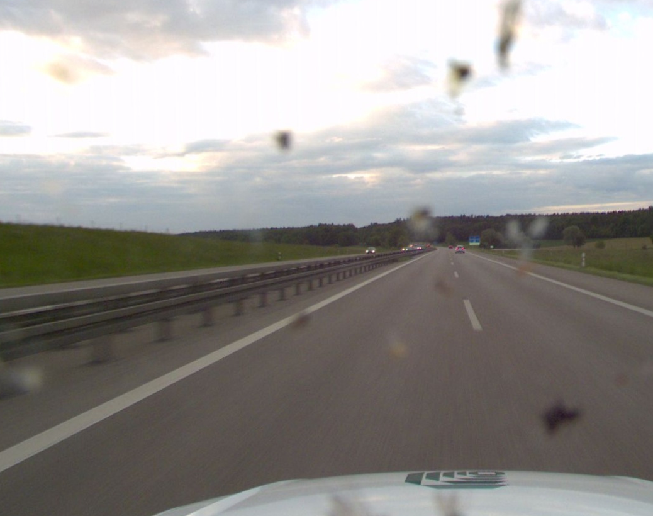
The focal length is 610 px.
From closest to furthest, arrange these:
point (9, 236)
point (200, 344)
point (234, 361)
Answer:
point (234, 361)
point (200, 344)
point (9, 236)

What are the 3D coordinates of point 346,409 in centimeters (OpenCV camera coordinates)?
(24, 138, 575)

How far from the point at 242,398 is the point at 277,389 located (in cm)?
46

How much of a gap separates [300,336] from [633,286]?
14151 millimetres

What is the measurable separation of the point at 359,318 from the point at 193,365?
16.7 feet

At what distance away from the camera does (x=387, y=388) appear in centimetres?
646

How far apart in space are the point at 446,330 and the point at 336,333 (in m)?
1.91

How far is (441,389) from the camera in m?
6.28

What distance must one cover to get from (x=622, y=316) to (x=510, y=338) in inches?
150

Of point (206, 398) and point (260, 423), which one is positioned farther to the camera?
point (206, 398)

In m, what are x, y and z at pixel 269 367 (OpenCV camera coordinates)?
(-0.62, 1.34, 7.97)

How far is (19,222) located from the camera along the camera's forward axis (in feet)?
180

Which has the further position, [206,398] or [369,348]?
[369,348]

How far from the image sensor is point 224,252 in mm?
72941

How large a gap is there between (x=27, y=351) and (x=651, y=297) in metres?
14.4

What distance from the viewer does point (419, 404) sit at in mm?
5751

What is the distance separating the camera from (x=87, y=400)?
673cm

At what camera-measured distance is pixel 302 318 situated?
13073 mm

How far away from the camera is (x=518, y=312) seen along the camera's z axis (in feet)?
41.9

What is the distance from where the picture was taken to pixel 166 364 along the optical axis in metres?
8.64

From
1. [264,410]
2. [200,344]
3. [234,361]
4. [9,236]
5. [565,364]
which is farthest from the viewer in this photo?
[9,236]

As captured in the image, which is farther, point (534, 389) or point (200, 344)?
point (200, 344)

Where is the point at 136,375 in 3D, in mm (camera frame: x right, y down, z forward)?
(-2153, 1379, 7950)
